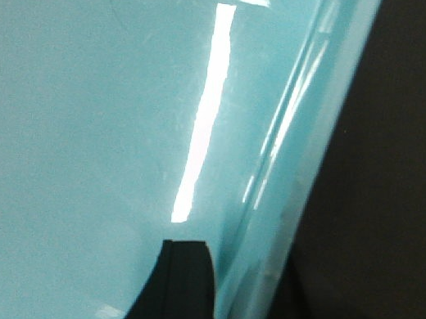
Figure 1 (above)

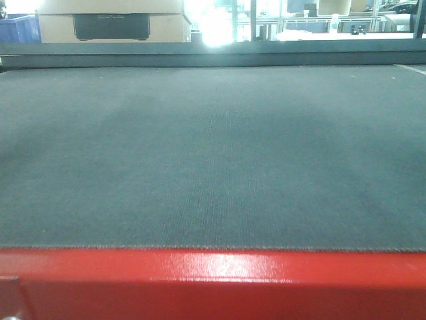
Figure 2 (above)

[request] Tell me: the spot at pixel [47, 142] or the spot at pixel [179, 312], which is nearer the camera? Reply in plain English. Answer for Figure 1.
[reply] The spot at pixel [179, 312], it seems.
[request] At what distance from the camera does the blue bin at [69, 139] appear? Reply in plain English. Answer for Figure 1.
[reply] 17.2cm from the camera.
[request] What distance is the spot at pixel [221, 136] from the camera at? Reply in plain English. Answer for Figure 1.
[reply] Close to 16.5cm.
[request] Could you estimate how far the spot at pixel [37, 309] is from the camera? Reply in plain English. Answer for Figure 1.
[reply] I'd estimate 18.3cm.
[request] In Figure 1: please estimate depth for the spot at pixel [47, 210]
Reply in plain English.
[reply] It's about 17.8cm away.
